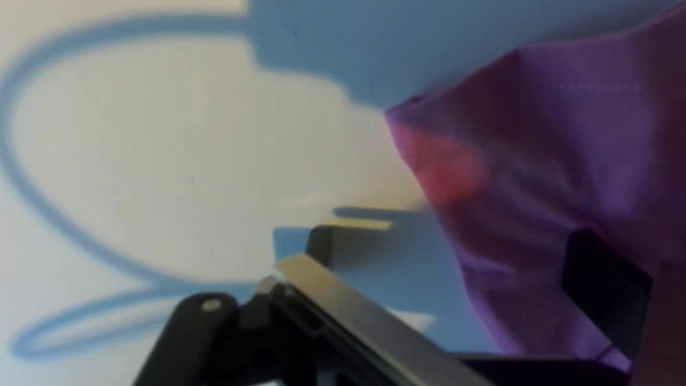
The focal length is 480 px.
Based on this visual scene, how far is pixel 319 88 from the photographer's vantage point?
135mm

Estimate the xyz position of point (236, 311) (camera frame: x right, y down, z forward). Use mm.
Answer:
(-23, 26, 107)

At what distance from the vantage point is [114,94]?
0.462 ft

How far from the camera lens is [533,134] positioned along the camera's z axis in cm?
13.5

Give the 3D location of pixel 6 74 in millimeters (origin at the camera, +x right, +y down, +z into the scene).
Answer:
(-97, -34, 141)

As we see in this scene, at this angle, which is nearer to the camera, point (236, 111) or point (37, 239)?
point (236, 111)

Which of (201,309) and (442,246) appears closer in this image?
(201,309)

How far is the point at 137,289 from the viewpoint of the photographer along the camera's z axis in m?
0.175

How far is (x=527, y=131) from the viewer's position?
13.4 cm

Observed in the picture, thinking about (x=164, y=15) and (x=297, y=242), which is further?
(x=297, y=242)

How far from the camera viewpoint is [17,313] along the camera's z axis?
185 millimetres

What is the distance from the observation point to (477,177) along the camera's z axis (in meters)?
0.140

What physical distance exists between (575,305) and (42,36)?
18.3 centimetres

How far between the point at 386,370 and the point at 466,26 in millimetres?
89

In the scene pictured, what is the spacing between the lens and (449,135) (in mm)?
134

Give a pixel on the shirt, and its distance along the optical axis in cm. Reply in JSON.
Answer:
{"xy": [599, 142], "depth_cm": 13.2}

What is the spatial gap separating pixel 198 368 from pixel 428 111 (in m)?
0.085

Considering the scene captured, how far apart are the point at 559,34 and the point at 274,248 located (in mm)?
108
